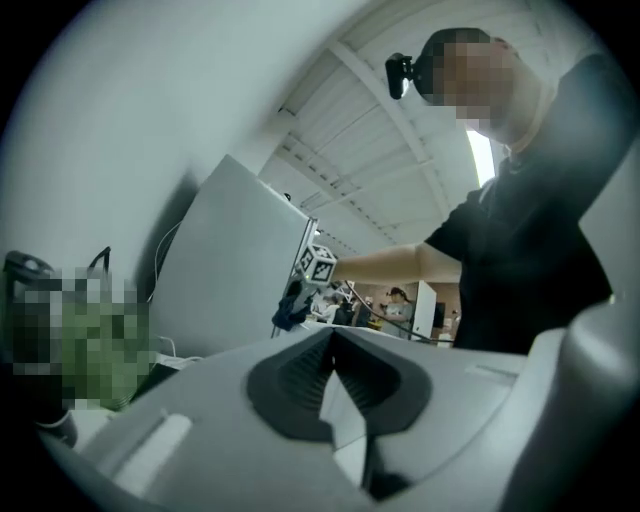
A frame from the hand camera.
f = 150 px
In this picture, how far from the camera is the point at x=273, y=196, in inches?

About 22.8 inches.

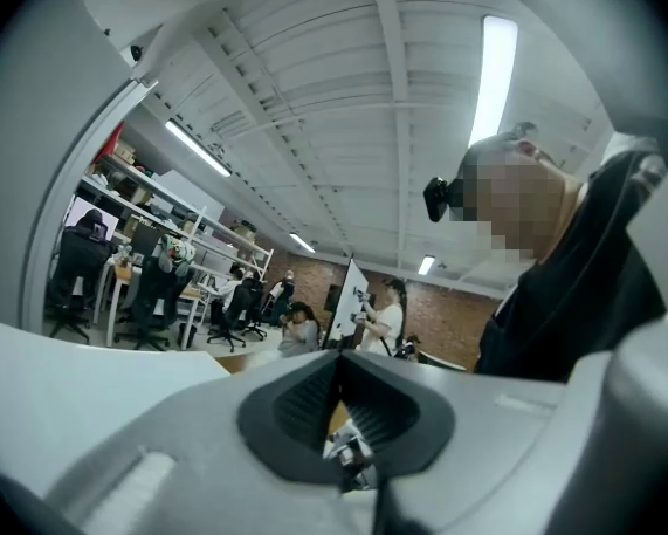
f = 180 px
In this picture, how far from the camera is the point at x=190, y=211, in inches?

About 88.7 inches.

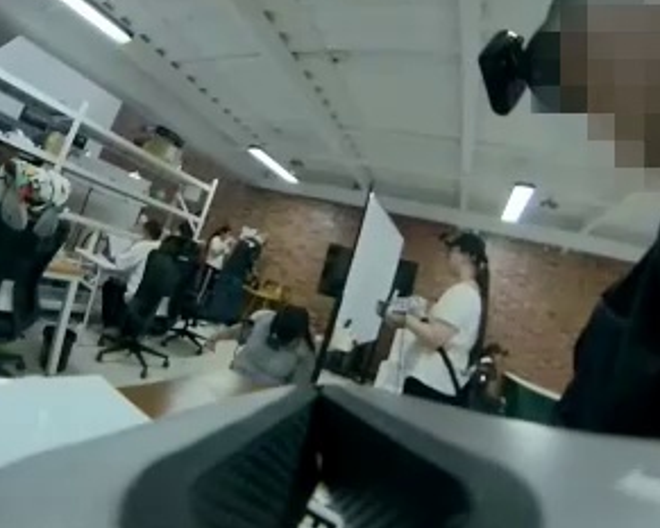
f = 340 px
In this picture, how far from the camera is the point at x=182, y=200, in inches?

About 151.8 inches.

